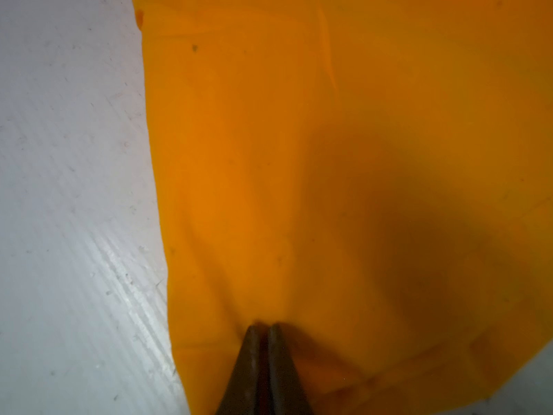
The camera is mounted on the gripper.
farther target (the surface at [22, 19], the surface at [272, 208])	the surface at [22, 19]
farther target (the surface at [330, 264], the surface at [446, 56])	the surface at [446, 56]
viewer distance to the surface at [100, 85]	11.7 centimetres
